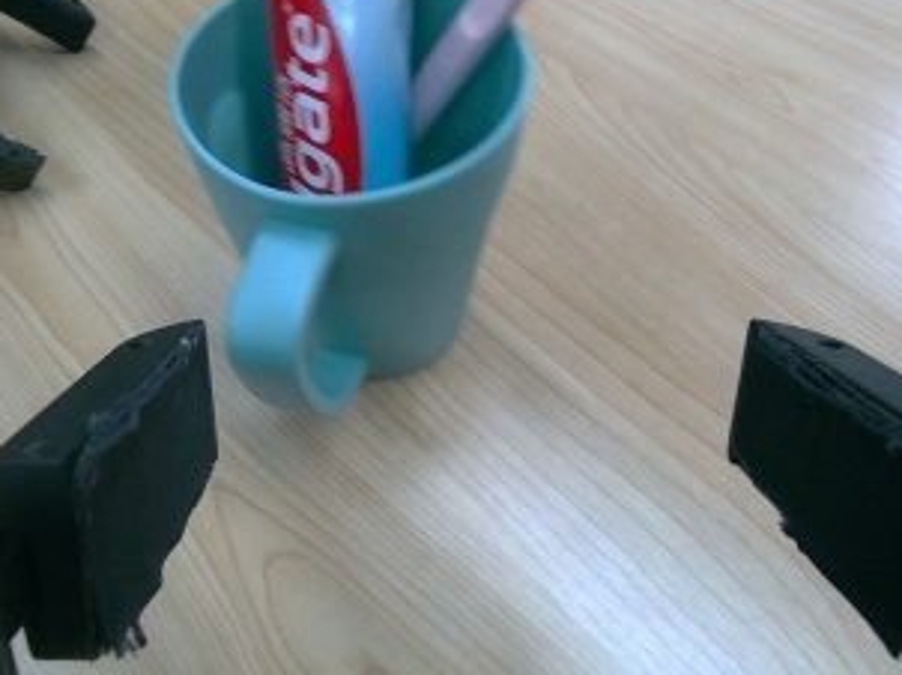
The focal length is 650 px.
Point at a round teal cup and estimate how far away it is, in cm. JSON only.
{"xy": [353, 288], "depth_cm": 16.4}
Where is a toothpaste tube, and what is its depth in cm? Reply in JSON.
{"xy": [341, 1], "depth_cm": 14.8}
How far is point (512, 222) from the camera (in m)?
0.258
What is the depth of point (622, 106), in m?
0.292
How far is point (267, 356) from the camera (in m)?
0.135
